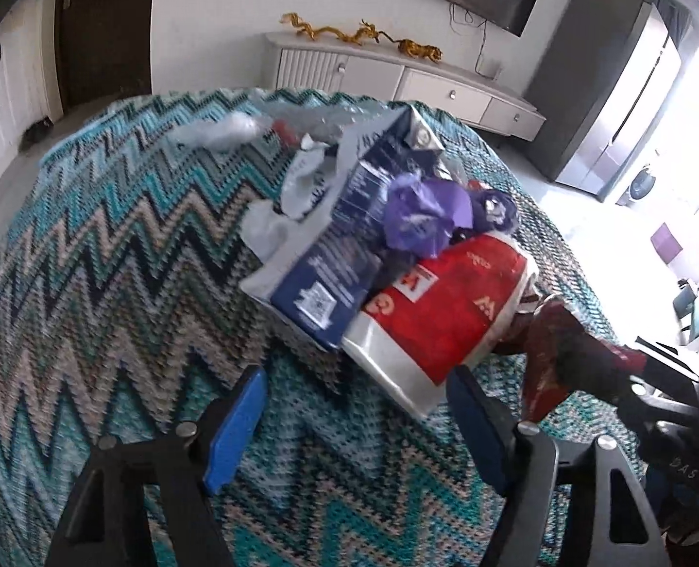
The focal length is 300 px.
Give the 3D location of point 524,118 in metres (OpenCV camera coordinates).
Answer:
(1.160, -1.121, 1.520)

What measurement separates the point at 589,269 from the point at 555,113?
46.36 inches

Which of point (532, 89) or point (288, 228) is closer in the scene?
point (288, 228)

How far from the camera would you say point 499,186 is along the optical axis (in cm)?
31.9

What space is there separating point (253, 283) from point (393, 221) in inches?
2.85

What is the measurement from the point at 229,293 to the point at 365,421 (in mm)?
102

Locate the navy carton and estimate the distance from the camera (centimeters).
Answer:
(343, 234), 12.2 centimeters

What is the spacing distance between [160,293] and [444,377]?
0.161m

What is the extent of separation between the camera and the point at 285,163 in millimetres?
247

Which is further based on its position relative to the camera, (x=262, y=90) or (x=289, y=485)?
(x=262, y=90)

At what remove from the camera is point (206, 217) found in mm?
191

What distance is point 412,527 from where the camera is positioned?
10.7cm

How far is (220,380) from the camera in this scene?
133mm

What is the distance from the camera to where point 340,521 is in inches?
4.14

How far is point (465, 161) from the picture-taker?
1.078ft

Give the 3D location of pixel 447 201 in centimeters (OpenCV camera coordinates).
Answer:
(4.1, -3.5, 11.8)

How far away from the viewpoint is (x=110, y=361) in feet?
0.392

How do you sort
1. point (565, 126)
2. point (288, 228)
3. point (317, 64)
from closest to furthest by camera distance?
1. point (288, 228)
2. point (317, 64)
3. point (565, 126)
